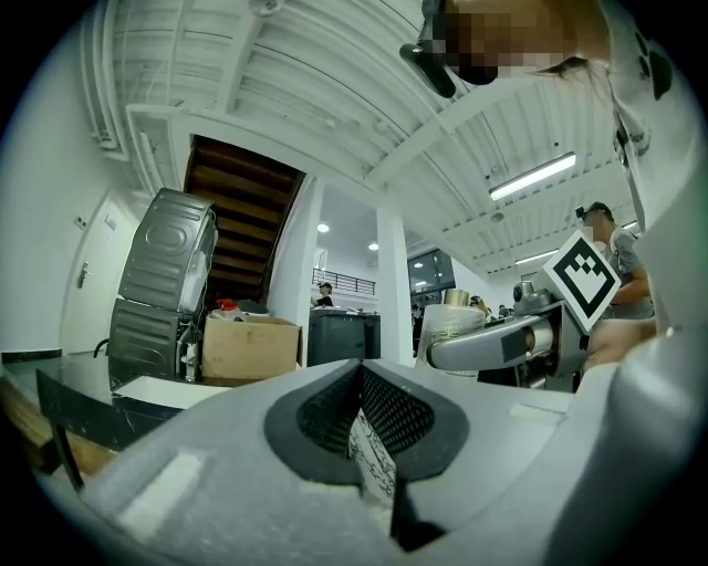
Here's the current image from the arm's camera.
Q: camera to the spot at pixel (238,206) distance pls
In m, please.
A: approximately 1.641 meters
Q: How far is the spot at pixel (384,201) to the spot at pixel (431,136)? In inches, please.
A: approximately 35.3 inches
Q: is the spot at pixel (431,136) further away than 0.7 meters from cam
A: yes
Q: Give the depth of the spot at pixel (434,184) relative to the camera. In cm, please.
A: approximately 186.8 centimeters
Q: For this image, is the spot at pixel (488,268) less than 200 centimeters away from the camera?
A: no
